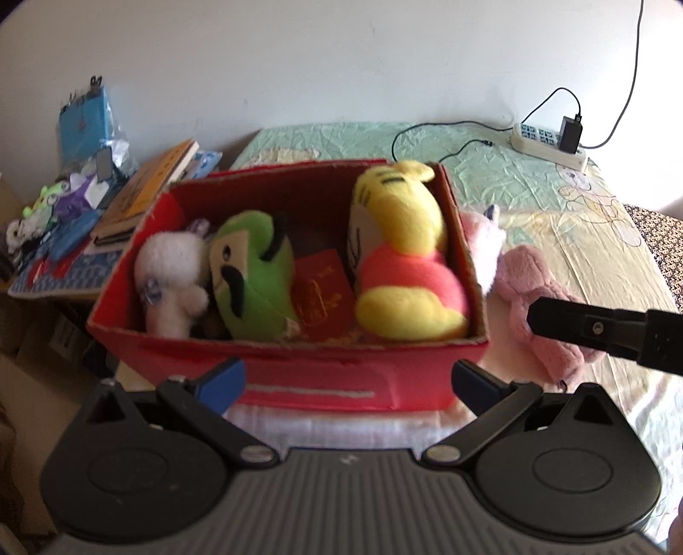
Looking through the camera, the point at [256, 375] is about 204 mm away.
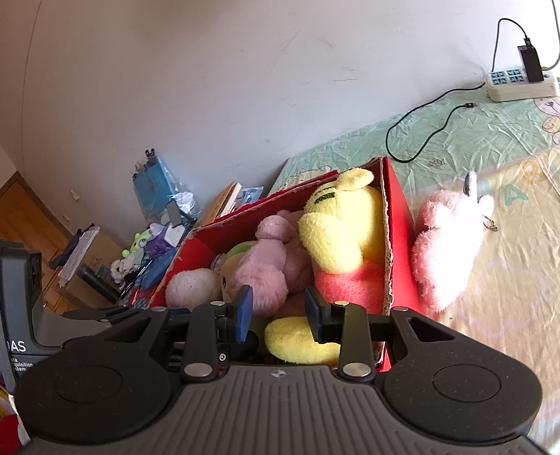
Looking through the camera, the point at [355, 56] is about 496 mm away.
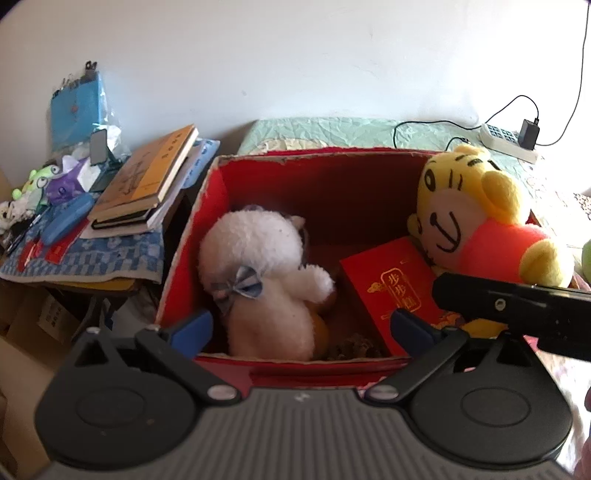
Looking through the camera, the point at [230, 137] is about 665 mm away.
